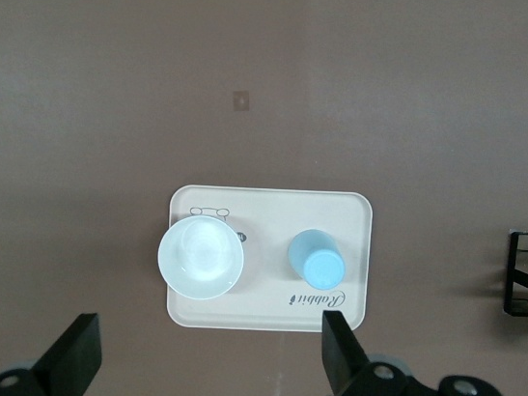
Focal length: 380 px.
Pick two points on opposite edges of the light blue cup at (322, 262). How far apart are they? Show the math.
Physical span ~ 9.2 cm
Edge pixels: (296, 236), (340, 281)
Span in the image = sqrt((340 - 296)**2 + (281 - 236)**2) = 63 px
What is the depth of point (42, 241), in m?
0.576
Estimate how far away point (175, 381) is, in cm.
59.4
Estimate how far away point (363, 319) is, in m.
0.588
